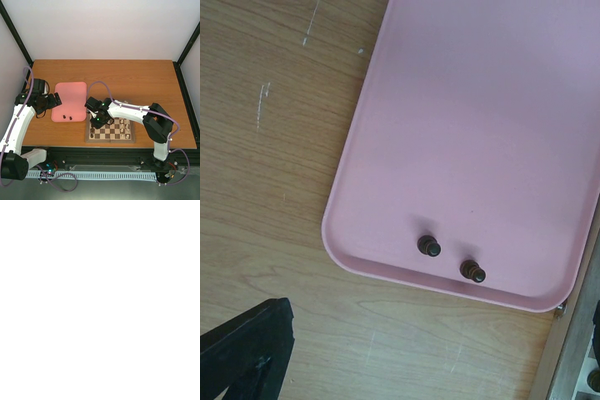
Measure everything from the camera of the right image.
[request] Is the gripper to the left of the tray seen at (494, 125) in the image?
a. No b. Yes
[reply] b
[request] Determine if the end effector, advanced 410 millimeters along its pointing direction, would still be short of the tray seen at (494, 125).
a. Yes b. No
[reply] b
